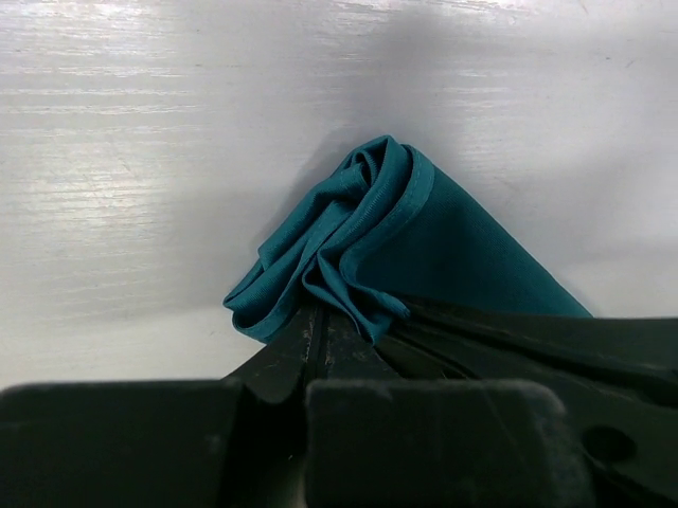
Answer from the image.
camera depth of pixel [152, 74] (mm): 113
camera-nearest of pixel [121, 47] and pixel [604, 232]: pixel [121, 47]
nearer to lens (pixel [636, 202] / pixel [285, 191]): pixel [285, 191]
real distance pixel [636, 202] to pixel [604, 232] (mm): 17
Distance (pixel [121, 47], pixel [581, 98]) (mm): 148
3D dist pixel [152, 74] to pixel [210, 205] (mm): 41
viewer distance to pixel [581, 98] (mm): 146
